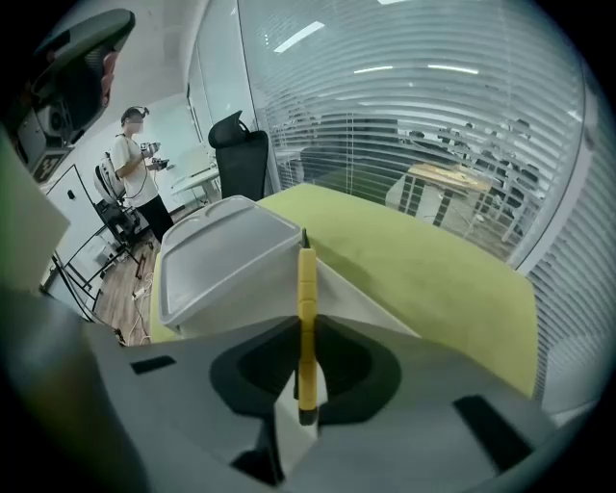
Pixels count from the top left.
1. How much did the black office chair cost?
Can't tell from the photo.
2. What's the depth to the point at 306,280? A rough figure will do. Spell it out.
eleven centimetres
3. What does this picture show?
A fisheye view from a gripper over a yellow-green table with a pale bin on it, in an office with glass walls, blinds and a person standing in the background.
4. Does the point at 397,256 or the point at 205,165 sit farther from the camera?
the point at 205,165
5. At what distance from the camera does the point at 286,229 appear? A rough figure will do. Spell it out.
nineteen centimetres
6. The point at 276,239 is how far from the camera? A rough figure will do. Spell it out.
eighteen centimetres
